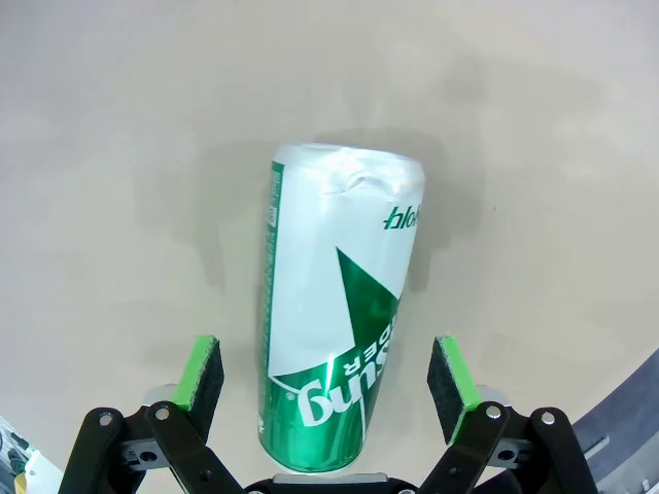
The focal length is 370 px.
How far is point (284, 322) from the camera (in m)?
0.123
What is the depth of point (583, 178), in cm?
15.4
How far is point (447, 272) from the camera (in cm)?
16.9
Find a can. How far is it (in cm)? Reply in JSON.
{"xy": [344, 215], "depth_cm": 10.7}
